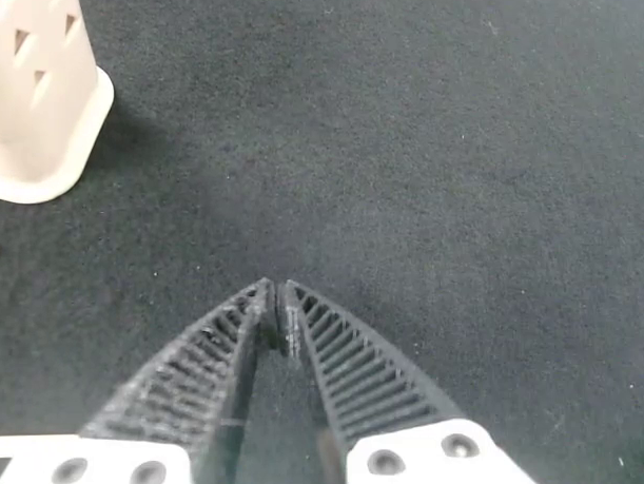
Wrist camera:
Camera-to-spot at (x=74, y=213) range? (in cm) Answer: 18.4
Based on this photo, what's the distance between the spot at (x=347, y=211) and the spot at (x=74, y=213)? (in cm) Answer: 10.9
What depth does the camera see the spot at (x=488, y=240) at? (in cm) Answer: 20.9
